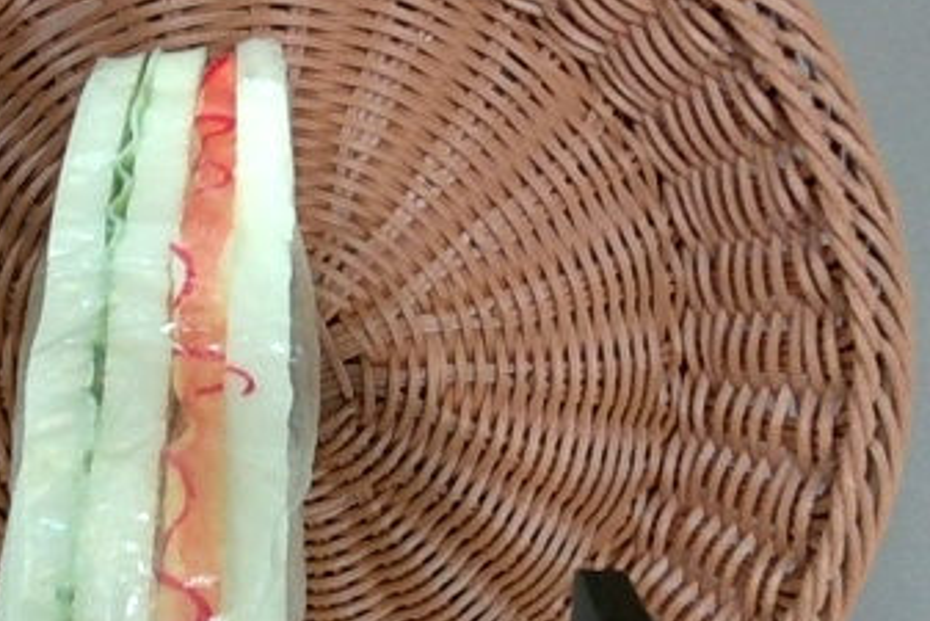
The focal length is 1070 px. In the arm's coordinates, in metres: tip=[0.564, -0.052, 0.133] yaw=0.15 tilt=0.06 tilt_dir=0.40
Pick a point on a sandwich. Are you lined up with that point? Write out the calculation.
Sandwich: at (155, 423)
Where the gripper would land: (265, 524)
Gap right in the picture ≈ -0.019 m
Gap up in the picture ≈ 0.015 m
Picture right, in the arm's axes = (cos(yaw), sin(yaw)) = (cos(0.15), sin(0.15)) = (0.989, 0.149)
Picture up, in the arm's axes = (-sin(yaw), cos(yaw)) = (-0.149, 0.989)
Move = gap right × picture right + gap up × picture up = -0.019 × (0.989, 0.149) + 0.015 × (-0.149, 0.989) = (-0.021, 0.012) m
New position = tip + move = (0.564, -0.052) + (-0.021, 0.012) = (0.543, -0.040) m
Distance to move = √((-0.021)² + 0.012²) = 0.024 m
Lined up (within 0.02 m)? 0.024 ≥ 0.02, so no
